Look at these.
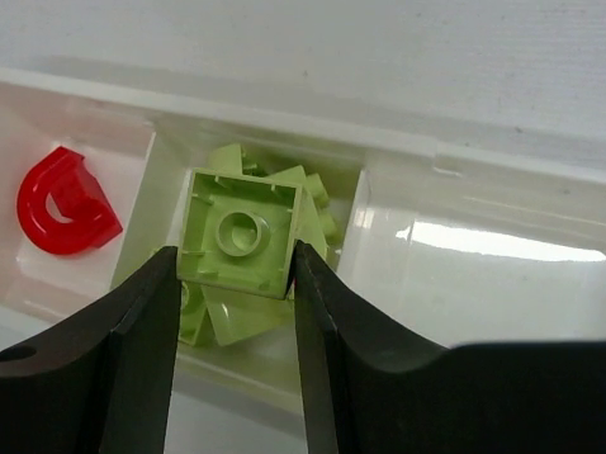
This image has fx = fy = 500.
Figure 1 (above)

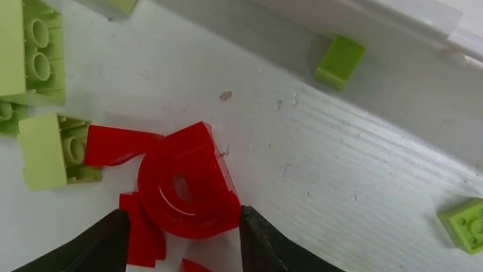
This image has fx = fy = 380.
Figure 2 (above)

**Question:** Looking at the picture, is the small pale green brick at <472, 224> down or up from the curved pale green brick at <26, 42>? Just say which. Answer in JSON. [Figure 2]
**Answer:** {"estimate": "down"}

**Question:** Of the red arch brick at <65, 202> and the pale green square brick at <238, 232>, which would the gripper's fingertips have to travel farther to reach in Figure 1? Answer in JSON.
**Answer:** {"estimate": "red arch brick"}

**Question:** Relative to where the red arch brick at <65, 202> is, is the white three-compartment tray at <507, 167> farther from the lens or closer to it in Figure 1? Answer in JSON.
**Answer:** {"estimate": "closer"}

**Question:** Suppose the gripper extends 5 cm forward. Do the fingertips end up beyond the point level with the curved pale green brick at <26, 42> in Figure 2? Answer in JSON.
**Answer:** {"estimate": false}

